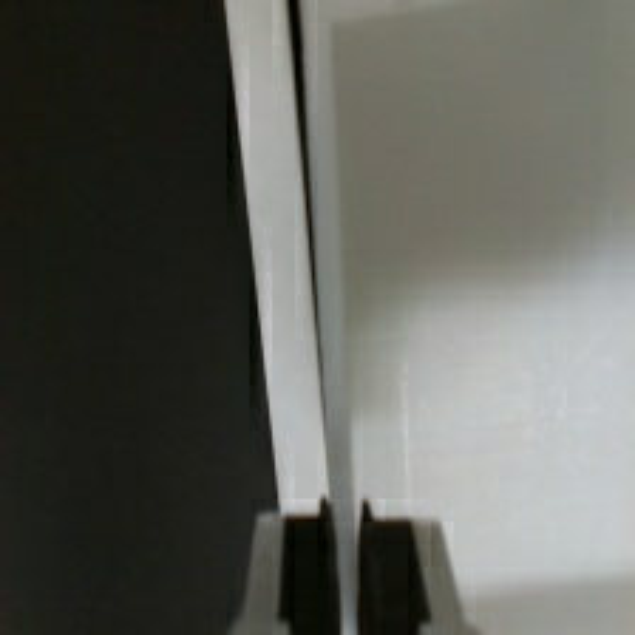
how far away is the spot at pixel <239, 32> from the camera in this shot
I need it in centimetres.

The depth is 15.5 cm.

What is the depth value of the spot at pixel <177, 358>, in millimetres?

200 mm from the camera.

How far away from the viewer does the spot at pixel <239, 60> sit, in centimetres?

Roughly 15.7 cm.

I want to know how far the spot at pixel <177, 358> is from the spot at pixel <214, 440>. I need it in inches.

Just about 1.1 in.

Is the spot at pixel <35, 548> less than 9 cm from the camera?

No.

